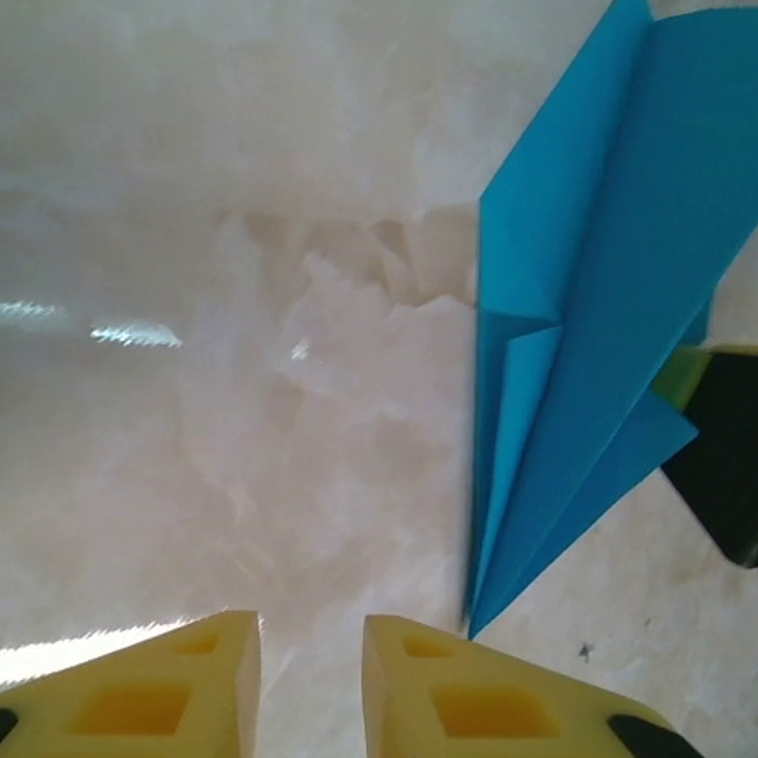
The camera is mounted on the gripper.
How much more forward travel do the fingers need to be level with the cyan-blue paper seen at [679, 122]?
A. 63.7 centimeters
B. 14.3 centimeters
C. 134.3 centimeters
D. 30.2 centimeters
B
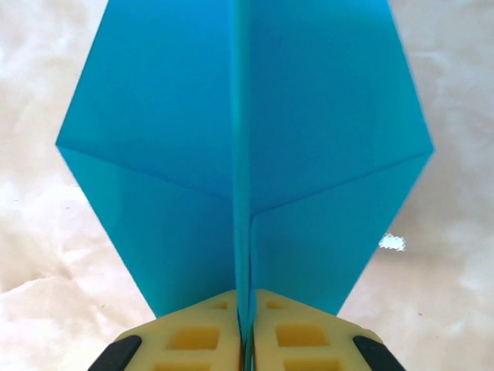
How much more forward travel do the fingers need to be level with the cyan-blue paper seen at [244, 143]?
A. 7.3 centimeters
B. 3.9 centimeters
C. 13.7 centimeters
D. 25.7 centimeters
B
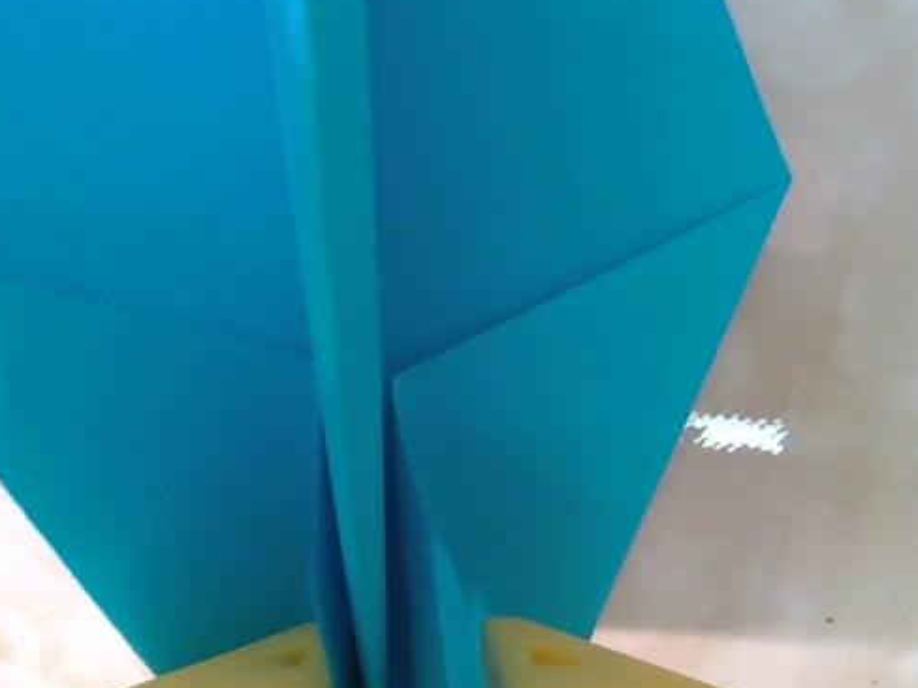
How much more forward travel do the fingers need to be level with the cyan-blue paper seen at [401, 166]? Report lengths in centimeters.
1.7 centimeters.
